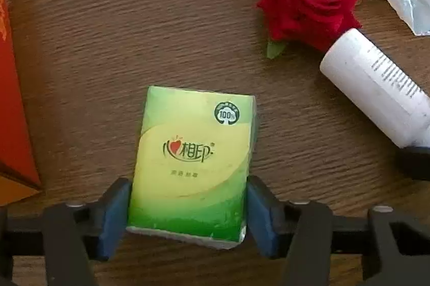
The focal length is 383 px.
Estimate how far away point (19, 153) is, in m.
0.159
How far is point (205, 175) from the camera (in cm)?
14.5
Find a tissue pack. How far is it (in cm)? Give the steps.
Position in the image: (194, 164)
Opposite edges: (135, 162), (249, 173)
Span in the image = √((249 − 135)² + (173 − 162)²) = 115 px
Real span ≈ 4.5 cm
Distance from the camera = focal length × real span / span in the image = 383 × 4.5 / 115 = 15.0 cm
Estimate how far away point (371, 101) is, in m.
0.162
